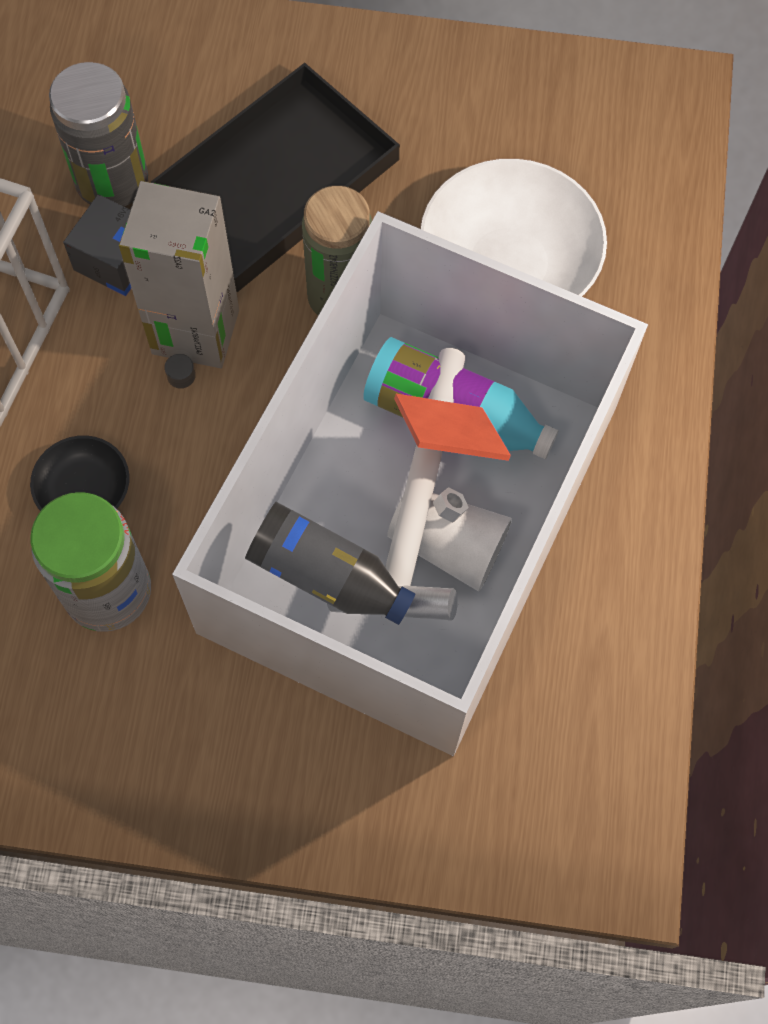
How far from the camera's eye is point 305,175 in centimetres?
146.9

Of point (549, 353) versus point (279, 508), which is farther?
point (549, 353)

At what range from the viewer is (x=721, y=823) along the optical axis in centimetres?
150.3

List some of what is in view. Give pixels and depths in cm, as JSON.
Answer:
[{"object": "bowl", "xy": [80, 471], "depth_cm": 134.5}, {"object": "tile", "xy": [451, 427], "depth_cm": 124.4}]

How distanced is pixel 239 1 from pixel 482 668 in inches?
33.48

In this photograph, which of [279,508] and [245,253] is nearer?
[279,508]

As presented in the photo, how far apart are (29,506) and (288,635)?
34.3cm

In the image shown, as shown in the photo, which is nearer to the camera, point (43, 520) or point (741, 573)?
point (43, 520)

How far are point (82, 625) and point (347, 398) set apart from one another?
33.4 cm

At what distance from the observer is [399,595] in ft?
3.815

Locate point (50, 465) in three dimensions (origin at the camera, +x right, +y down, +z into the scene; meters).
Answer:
(-0.317, -0.044, 1.341)

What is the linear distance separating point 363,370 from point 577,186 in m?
0.286

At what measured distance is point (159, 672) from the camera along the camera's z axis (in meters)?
1.279

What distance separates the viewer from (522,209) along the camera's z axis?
1.448 m

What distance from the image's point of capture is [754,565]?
59.52 inches

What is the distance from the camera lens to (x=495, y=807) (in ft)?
4.064

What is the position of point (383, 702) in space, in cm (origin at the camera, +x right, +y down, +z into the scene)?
(0.0, 16.1, 119.4)

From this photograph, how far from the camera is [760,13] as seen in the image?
259.5 cm
